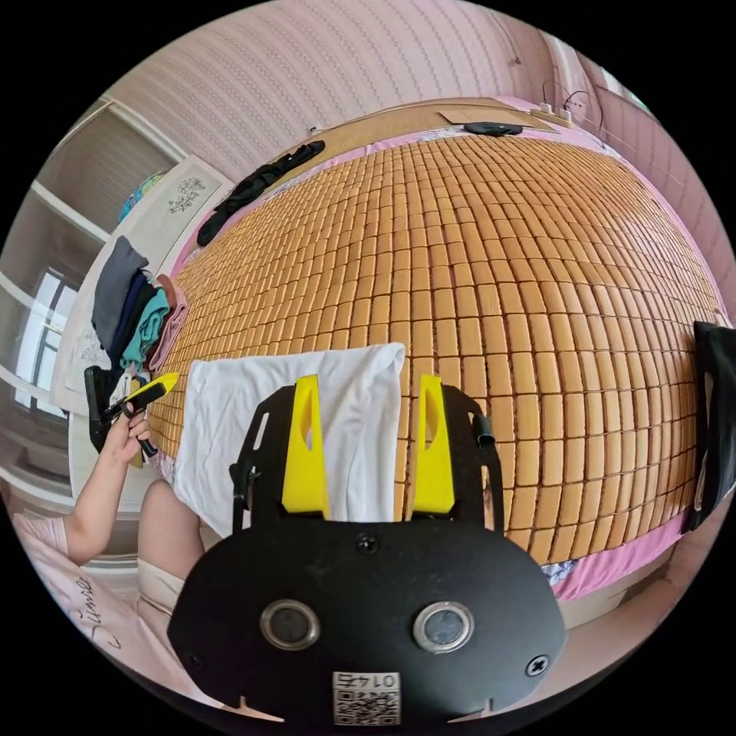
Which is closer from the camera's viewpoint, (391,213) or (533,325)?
(533,325)

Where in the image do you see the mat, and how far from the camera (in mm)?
[498,268], 191 mm

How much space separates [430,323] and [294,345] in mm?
169

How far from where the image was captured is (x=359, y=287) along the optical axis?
0.829ft

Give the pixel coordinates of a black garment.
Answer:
(261, 180)

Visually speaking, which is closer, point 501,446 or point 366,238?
point 501,446

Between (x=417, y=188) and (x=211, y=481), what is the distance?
0.59 m

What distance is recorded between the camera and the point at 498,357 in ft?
0.56

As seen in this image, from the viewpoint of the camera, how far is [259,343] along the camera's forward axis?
301mm

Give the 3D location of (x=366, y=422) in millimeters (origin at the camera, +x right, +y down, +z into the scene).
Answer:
(-2, 41, 195)

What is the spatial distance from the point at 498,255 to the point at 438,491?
9.93 inches

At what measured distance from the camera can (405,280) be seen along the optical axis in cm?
22.9

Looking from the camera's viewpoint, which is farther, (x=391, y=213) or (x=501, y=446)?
(x=391, y=213)

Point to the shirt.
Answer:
(253, 405)

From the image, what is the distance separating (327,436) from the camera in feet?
0.68

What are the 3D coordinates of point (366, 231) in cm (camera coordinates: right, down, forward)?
(-0.4, -21.8, 28.2)

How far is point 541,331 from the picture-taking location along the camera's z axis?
159 mm

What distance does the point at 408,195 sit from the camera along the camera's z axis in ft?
0.92

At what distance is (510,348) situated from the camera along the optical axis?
0.17m

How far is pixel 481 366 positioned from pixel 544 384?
60 mm
